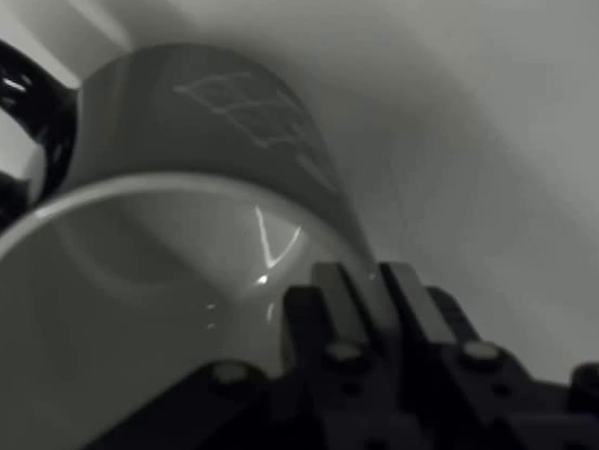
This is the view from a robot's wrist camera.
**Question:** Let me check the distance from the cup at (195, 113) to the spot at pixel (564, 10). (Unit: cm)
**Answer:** 12.5 centimetres

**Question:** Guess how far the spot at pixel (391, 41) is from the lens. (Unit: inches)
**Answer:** 9.1 inches

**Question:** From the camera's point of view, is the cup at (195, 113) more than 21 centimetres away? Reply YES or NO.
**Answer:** NO

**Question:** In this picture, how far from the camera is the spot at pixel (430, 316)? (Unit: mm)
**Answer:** 149 millimetres

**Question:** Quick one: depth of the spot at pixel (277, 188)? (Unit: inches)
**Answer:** 5.3 inches

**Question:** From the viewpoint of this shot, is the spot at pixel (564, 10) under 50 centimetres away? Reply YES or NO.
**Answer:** YES

